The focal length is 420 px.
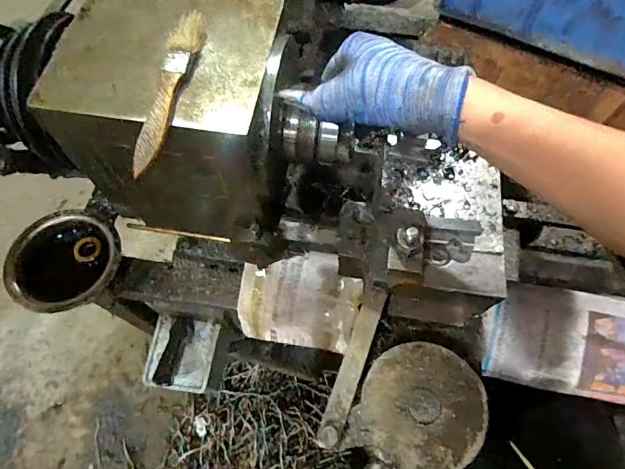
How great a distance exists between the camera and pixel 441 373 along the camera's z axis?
1.168 ft

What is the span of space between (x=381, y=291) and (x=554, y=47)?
367 millimetres

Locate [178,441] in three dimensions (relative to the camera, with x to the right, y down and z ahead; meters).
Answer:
(-0.352, 0.542, 1.125)

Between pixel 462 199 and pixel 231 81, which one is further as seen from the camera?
pixel 462 199

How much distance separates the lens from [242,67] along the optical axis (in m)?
0.327

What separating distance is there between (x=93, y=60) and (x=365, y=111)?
223mm

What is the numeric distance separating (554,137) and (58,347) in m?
1.421

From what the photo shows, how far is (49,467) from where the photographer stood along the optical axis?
1150mm

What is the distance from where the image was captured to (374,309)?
0.370 meters

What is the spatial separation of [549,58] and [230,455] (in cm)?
105.4

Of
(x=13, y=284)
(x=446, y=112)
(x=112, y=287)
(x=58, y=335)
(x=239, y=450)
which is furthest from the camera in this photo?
(x=58, y=335)

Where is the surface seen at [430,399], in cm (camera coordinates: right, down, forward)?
(9.6, 13.5, 35.0)

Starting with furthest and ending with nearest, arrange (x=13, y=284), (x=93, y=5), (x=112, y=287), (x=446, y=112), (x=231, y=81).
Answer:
(x=112, y=287) > (x=13, y=284) > (x=93, y=5) > (x=231, y=81) > (x=446, y=112)

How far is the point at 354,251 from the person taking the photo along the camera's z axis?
1.427 feet

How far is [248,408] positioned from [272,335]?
0.602m

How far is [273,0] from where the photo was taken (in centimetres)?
36.2

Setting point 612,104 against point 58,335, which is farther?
point 58,335

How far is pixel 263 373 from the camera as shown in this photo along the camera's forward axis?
1146mm

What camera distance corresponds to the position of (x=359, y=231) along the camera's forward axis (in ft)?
1.459

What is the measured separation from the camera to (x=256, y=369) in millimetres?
1166

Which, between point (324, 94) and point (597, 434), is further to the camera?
point (597, 434)

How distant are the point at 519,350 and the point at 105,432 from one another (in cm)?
113.1

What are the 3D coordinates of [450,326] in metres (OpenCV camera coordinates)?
(0.127, 0.084, 0.392)
